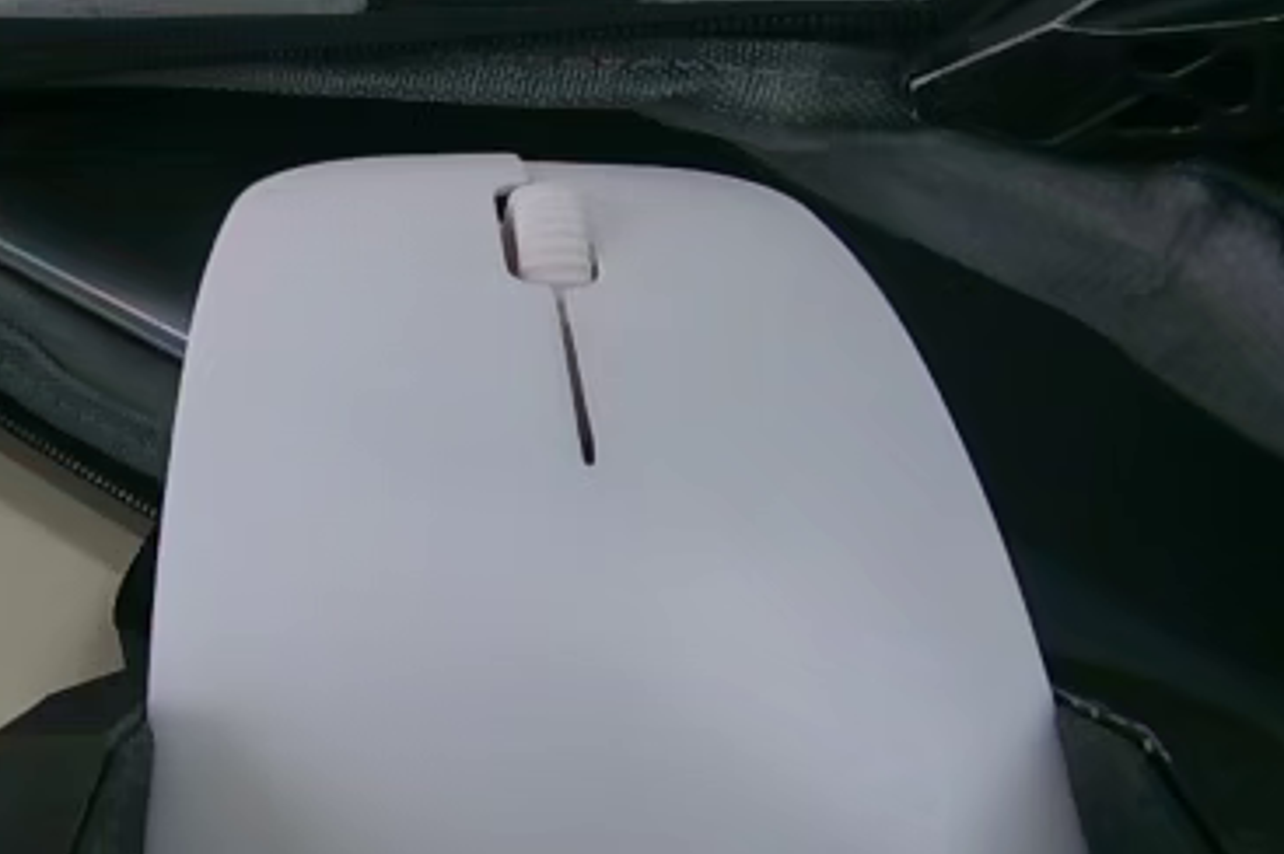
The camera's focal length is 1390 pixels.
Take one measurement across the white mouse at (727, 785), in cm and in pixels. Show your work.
Real size: about 4.9 cm
Endpoints: (155, 785), (1065, 785)
Apparent size = 1065 - 155 = 910 px
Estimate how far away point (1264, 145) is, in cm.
15.2
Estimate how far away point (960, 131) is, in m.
0.16
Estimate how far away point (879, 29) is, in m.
0.15
